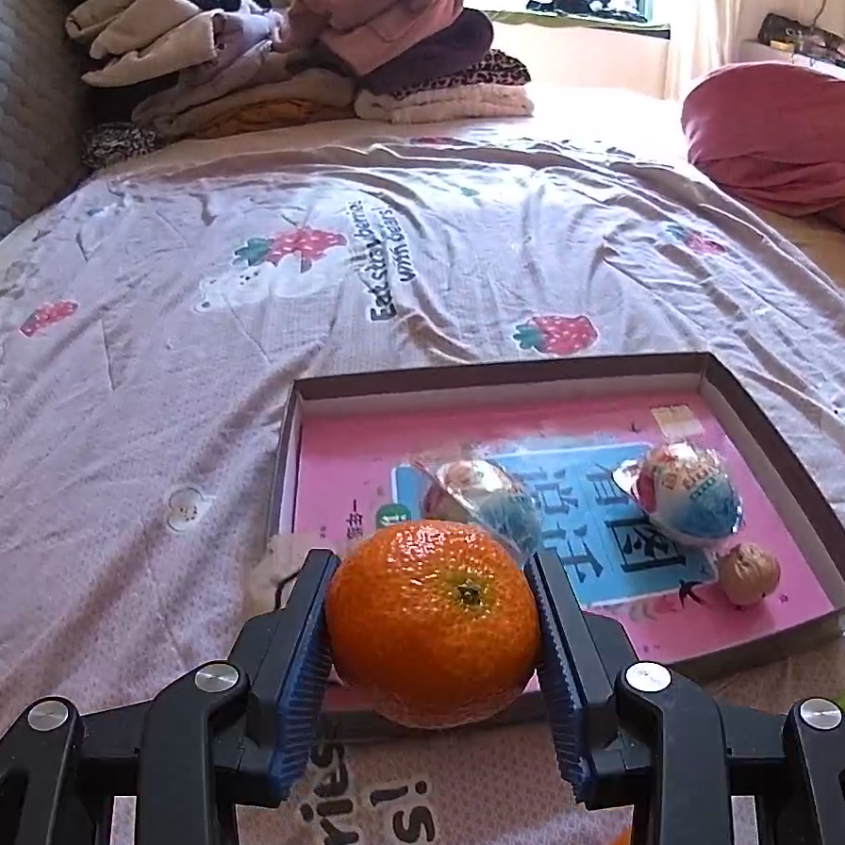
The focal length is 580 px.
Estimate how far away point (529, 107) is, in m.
1.138
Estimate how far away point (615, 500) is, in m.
0.329
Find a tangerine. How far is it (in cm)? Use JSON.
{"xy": [435, 632], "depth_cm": 9.0}
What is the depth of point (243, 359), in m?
0.434
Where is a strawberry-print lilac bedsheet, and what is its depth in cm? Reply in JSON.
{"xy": [57, 525], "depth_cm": 30.0}
